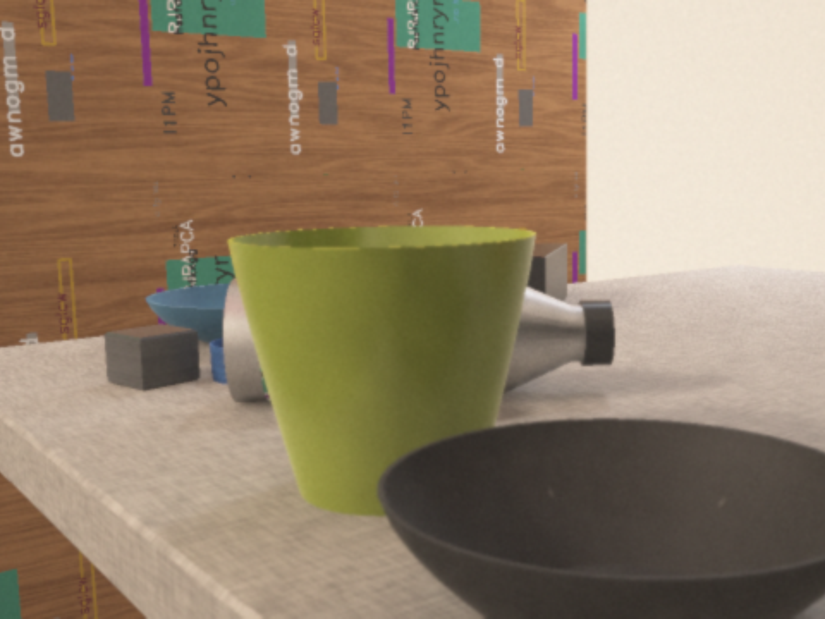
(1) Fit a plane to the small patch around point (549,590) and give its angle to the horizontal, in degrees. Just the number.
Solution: 63
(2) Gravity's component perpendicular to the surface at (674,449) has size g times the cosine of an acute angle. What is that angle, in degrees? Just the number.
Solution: 57
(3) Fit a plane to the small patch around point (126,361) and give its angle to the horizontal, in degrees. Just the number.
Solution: 90
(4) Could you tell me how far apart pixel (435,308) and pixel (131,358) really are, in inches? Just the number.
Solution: 10
